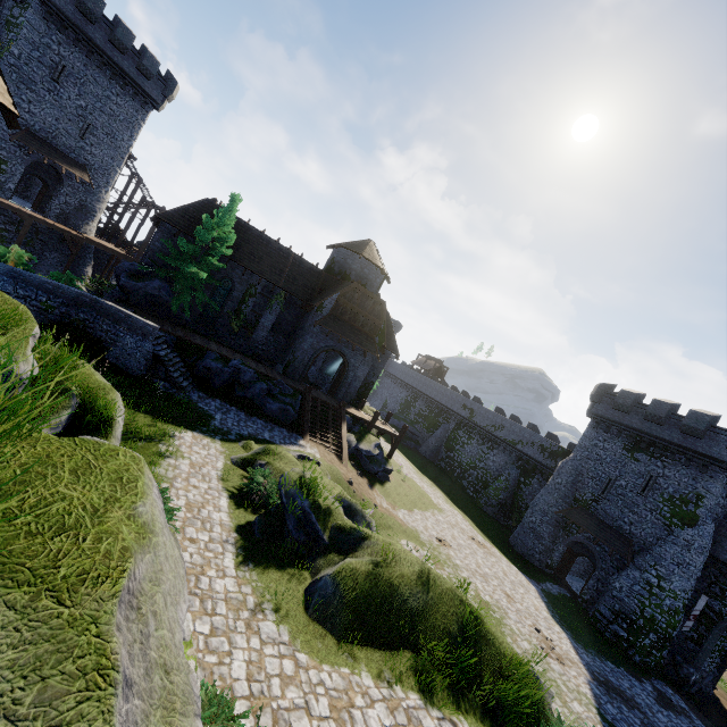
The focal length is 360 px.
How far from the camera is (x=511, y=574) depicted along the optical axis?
25656mm

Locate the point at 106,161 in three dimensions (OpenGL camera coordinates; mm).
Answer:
(-23889, 18721, -33750)

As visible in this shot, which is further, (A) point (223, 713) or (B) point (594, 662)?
(B) point (594, 662)

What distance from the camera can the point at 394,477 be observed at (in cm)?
3166

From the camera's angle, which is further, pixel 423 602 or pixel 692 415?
pixel 692 415

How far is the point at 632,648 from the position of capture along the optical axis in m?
23.9

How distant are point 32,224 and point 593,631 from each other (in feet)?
176

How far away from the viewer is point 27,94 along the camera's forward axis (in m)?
27.6

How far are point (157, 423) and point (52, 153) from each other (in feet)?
99.6

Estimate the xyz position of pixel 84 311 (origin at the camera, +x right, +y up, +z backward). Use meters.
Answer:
(-13.47, 2.50, -17.56)

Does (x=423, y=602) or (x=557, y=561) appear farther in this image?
(x=557, y=561)

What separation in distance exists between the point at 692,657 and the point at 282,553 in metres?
31.6

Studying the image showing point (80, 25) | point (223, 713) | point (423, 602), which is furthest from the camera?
point (80, 25)

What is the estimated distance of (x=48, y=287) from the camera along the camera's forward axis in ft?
53.5

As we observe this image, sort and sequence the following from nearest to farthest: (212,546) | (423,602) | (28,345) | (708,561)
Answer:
(28,345)
(212,546)
(423,602)
(708,561)

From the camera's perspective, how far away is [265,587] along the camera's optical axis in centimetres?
854

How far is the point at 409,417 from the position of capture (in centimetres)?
6119

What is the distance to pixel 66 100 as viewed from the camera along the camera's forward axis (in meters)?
29.5

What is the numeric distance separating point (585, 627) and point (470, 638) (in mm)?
21841

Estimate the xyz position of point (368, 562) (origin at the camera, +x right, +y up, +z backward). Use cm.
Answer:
(14, -548, -998)

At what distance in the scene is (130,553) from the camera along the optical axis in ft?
5.92

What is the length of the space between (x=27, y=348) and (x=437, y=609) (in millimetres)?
11399

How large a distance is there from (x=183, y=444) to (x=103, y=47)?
117ft
